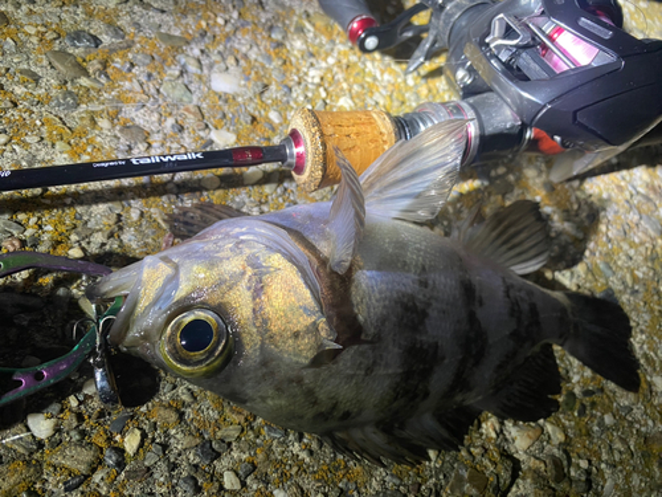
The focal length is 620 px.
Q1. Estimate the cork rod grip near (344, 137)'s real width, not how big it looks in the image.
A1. about 2.5 centimetres

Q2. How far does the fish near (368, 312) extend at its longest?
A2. about 17.2 centimetres

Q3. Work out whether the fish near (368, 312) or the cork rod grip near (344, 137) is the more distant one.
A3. the cork rod grip

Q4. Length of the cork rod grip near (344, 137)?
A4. about 4.1 centimetres

